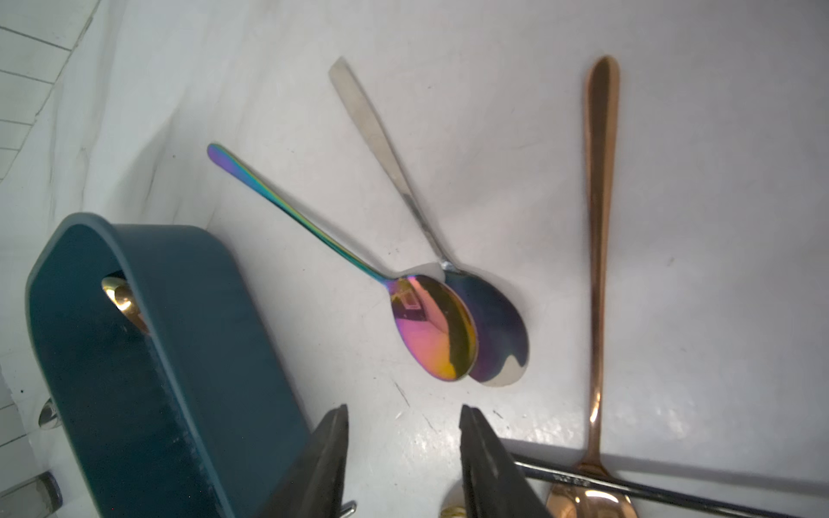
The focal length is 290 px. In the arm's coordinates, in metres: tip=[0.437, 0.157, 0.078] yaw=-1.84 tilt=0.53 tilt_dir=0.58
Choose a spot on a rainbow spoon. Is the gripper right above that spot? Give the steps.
Rainbow spoon: pixel (430, 334)
Going straight down, the gripper lands at: (440, 368)
Gap right in the image: about -0.005 m
Gap up in the image: about 0.014 m
Image right, in the arm's axes = (cos(yaw), sin(yaw)) = (cos(-1.84), sin(-1.84)) = (-0.266, -0.964)
Image up, in the arm's axes = (-sin(yaw), cos(yaw)) = (0.964, -0.266)
Move = gap right * image right + gap up * image up = -0.005 * (-0.266, -0.964) + 0.014 * (0.964, -0.266) = (0.015, 0.001) m
Target = tip + move = (0.437, 0.157) + (0.015, 0.001) = (0.452, 0.158) m
Length of the move = sqrt(0.015^2 + 0.001^2) = 0.015 m
Lined up (within 0.02 m)? 0.015 < 0.02, so yes
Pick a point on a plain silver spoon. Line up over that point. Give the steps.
Plain silver spoon: pixel (498, 340)
Going straight down, the gripper lands at: (440, 368)
Gap right in the image: about 0.024 m
Gap up in the image: about 0.014 m
Image right, in the arm's axes = (cos(yaw), sin(yaw)) = (cos(-1.84), sin(-1.84)) = (-0.266, -0.964)
Image up, in the arm's axes = (-sin(yaw), cos(yaw)) = (0.964, -0.266)
Move = gap right * image right + gap up * image up = 0.024 * (-0.266, -0.964) + 0.014 * (0.964, -0.266) = (0.007, -0.027) m
Target = tip + move = (0.437, 0.157) + (0.007, -0.027) = (0.444, 0.130) m
Length of the move = sqrt(0.007^2 + (-0.027)^2) = 0.028 m
Already lined up (within 0.02 m)? 0.028 >= 0.02, so no
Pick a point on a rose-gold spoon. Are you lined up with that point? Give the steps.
Rose-gold spoon: pixel (599, 223)
Going straight down, the gripper lands at: (440, 368)
Gap right in the image: about 0.060 m
Gap up in the image: about 0.061 m
Image right, in the arm's axes = (cos(yaw), sin(yaw)) = (cos(-1.84), sin(-1.84)) = (-0.266, -0.964)
Image up, in the arm's axes = (-sin(yaw), cos(yaw)) = (0.964, -0.266)
Move = gap right * image right + gap up * image up = 0.060 * (-0.266, -0.964) + 0.061 * (0.964, -0.266) = (0.043, -0.074) m
Target = tip + move = (0.437, 0.157) + (0.043, -0.074) = (0.480, 0.083) m
Length of the move = sqrt(0.043^2 + (-0.074)^2) = 0.086 m
Lined up (within 0.02 m)? 0.086 >= 0.02, so no
